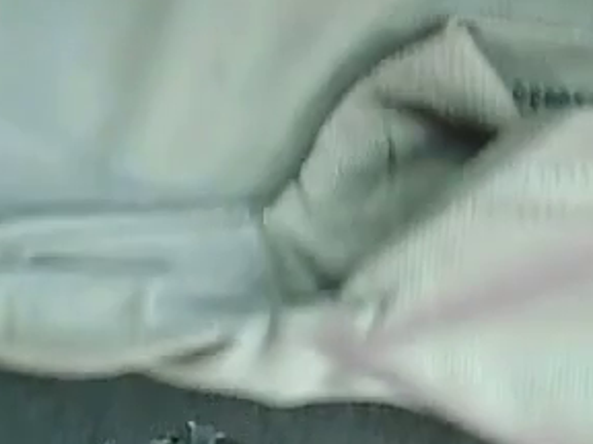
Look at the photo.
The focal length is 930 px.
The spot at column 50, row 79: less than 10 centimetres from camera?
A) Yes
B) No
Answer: B
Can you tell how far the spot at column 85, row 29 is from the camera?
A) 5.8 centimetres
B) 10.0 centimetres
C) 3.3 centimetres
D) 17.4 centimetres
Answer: D
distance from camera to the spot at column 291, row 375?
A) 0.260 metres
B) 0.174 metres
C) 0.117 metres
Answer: B
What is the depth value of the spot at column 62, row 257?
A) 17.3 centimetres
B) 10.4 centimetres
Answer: A
